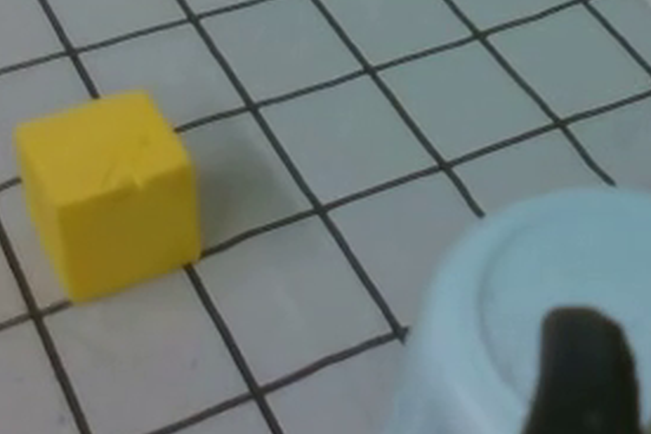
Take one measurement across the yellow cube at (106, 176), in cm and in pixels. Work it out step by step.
Physical size ≈ 4.9 cm
Edge pixels: (83, 105), (141, 280)
Apparent size = √((141 - 83)² + (280 - 105)²) = 184 px
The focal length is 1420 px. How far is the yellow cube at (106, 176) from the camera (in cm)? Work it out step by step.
Depth = focal length × physical size / apparent size = 1420 × 4.9 / 184 = 37.8 cm
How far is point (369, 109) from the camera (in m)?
0.447
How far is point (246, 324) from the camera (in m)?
0.375
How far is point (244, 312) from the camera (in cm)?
37.9
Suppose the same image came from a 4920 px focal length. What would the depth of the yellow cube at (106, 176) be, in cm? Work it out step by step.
Depth = focal length × physical size / apparent size = 4920 × 4.9 / 184 = 131.0 cm
